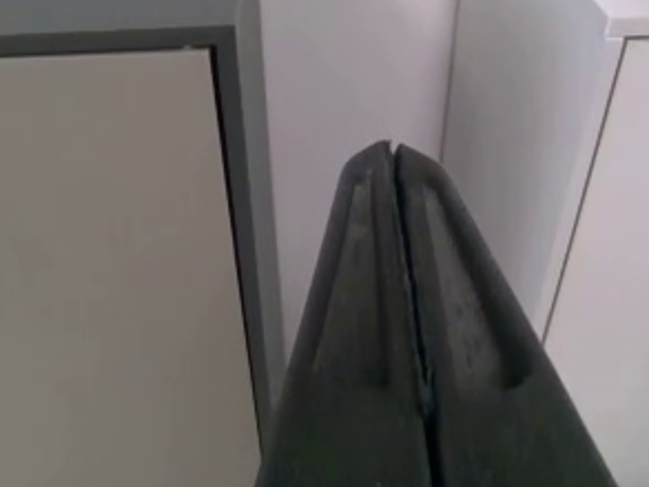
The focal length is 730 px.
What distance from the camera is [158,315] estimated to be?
0.417 metres

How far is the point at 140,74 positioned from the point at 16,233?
11.9cm

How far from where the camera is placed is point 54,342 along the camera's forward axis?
432 millimetres

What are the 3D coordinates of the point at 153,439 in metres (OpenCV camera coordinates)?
(-0.116, 0.132, 0.505)

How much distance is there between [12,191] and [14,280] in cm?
6.2

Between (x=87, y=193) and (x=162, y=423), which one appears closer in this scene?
(x=87, y=193)

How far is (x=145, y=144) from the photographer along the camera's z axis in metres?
0.338

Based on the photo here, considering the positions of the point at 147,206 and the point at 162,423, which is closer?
the point at 147,206

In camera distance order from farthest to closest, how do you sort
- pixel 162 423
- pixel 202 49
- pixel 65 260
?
pixel 162 423 → pixel 65 260 → pixel 202 49

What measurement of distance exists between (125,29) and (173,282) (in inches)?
5.72

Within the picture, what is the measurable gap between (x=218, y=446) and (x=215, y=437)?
10mm

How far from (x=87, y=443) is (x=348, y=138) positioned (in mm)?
344

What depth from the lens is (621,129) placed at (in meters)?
0.350

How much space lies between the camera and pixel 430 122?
66.9 cm

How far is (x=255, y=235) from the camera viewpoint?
0.384 meters

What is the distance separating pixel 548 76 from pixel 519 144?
70 mm

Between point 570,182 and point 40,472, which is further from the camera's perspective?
point 40,472

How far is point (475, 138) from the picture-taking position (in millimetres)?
567

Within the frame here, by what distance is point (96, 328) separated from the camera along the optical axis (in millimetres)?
425

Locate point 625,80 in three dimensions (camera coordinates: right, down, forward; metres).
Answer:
(0.138, -0.075, 0.331)

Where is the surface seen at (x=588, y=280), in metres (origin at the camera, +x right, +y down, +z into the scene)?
(0.151, 0.021, 0.423)

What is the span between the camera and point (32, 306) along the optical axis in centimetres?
41.1

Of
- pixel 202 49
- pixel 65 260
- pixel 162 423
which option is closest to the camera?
pixel 202 49
